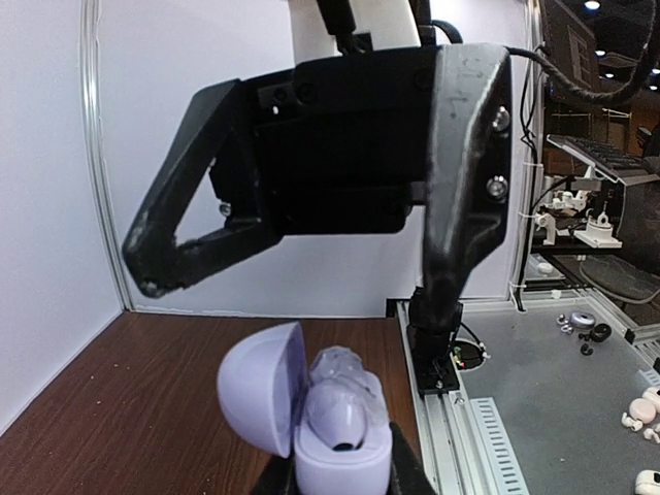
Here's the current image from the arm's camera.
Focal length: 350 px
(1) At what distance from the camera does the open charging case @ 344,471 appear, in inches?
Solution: 2.2 inches.
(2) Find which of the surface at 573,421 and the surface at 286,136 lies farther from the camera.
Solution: The surface at 573,421.
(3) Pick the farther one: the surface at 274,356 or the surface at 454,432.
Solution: The surface at 454,432.
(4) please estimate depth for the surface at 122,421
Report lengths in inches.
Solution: 17.6 inches.
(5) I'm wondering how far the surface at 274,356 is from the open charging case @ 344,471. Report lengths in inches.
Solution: 1.1 inches.
